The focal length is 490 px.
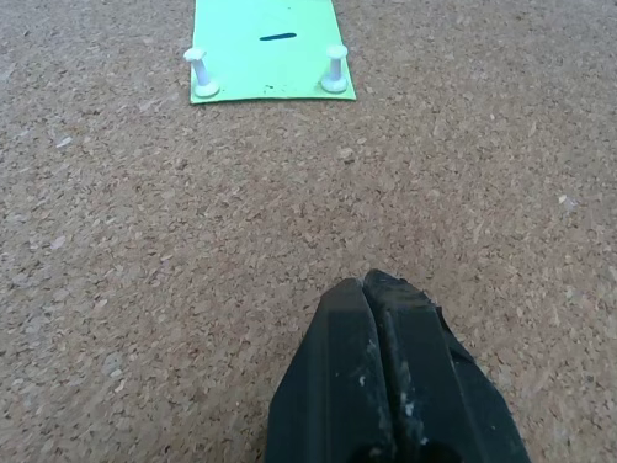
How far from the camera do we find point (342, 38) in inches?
6.84

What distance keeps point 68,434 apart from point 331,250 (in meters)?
0.065

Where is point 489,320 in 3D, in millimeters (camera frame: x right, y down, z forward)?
(39, 19, 103)

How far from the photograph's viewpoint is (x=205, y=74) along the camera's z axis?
0.483 ft

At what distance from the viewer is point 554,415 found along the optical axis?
0.297ft

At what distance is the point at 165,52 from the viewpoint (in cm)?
16.7

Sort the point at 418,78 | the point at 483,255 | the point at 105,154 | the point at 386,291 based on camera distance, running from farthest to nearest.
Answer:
the point at 418,78, the point at 105,154, the point at 483,255, the point at 386,291

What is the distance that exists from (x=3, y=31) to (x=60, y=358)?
13.4cm

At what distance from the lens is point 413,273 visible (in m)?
0.111

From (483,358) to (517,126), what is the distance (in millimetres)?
79

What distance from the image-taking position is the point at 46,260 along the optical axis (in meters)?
0.113

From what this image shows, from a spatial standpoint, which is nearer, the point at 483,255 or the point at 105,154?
the point at 483,255

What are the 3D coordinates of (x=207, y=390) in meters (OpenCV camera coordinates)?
(-0.020, 0.031, 0.094)

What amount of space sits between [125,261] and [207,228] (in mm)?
20

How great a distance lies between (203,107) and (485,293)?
0.096 m

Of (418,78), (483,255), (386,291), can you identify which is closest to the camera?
(386,291)

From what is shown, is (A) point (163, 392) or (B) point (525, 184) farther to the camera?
(B) point (525, 184)

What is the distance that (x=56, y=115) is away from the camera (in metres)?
0.145

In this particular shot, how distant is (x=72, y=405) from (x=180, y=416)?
0.069ft

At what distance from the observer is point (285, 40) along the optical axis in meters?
0.170

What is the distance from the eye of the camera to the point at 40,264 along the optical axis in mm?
112

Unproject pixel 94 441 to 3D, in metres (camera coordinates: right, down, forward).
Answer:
(-0.039, 0.038, 0.088)

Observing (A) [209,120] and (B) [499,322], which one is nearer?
(B) [499,322]
